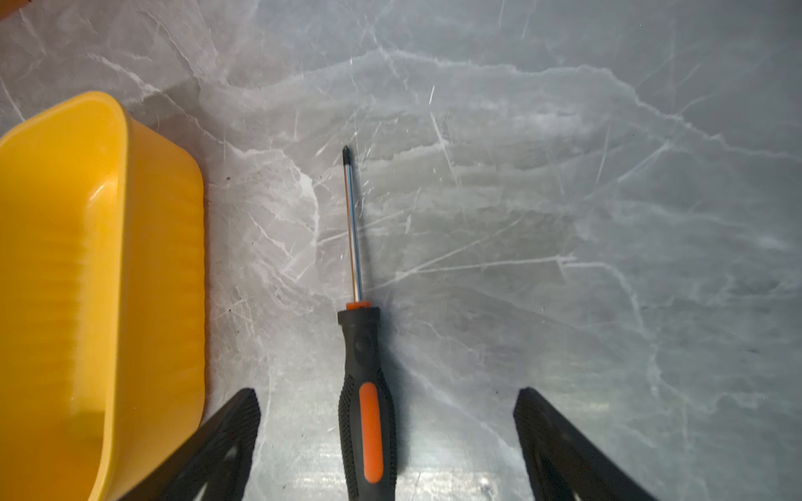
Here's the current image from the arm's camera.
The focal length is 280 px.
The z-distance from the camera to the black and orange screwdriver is 14 centimetres.
